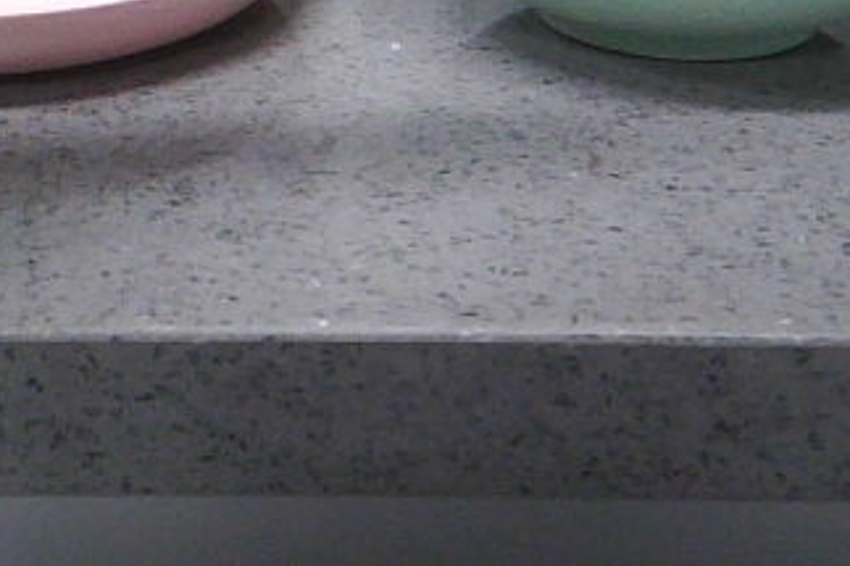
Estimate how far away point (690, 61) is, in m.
0.373
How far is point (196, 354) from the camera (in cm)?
25.2
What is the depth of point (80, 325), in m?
0.252
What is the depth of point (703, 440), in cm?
25.9
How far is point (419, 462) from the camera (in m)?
0.261
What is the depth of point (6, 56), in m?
0.340
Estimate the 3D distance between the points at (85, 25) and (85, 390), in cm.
11.8
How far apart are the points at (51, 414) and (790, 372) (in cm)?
14.6
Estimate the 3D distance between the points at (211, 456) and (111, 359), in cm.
3.0
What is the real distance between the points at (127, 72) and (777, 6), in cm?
17.7
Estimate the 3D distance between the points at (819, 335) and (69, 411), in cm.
14.7
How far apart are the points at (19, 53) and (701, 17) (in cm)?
17.9
